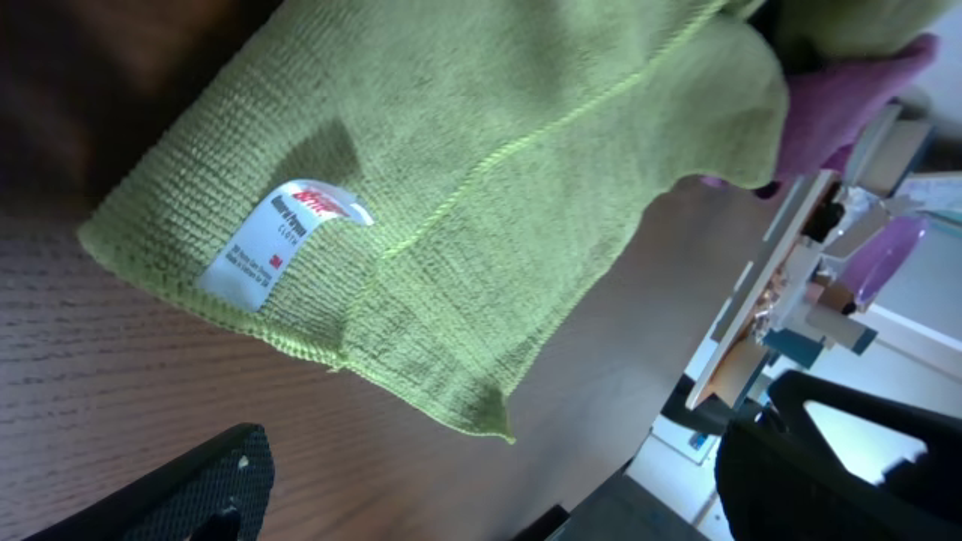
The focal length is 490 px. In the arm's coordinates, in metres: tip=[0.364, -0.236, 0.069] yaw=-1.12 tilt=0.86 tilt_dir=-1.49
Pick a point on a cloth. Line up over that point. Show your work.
Cloth: pixel (505, 117)
Spot straight below the gripper: (307, 293)
Error right in the image ≈ 0.072 m
Error up in the image ≈ 0.024 m
Image right, in the arm's axes = (cos(yaw), sin(yaw)) = (cos(-1.12), sin(-1.12)) = (0.436, -0.900)
Image up, in the arm's axes = (-sin(yaw), cos(yaw)) = (0.900, 0.436)
Move = error right × image right + error up × image up = 0.072 × (0.436, -0.900) + 0.024 × (0.900, 0.436) = (0.053, -0.054) m
Target = tip + move = (0.364, -0.236) + (0.053, -0.054) = (0.417, -0.290) m
Length of the move = √(0.053² + (-0.054)²) = 0.076 m
Lined up already (within 0.02 m)? 0.076 ≥ 0.02, so no
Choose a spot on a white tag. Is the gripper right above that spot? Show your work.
White tag: pixel (305, 202)
Spot straight below the gripper: (307, 293)
Error right in the image ≈ 0.005 m
Error up in the image ≈ 0.028 m
Image right, in the arm's axes = (cos(yaw), sin(yaw)) = (cos(-1.12), sin(-1.12)) = (0.436, -0.900)
Image up, in the arm's axes = (-sin(yaw), cos(yaw)) = (0.900, 0.436)
Move = error right × image right + error up × image up = 0.005 × (0.436, -0.900) + 0.028 × (0.900, 0.436) = (0.027, 0.008) m
Target = tip + move = (0.364, -0.236) + (0.027, 0.008) = (0.391, -0.228) m
Length of the move = √(0.027² + 0.008²) = 0.028 m
Lined up (within 0.02 m)? 0.028 ≥ 0.02, so no
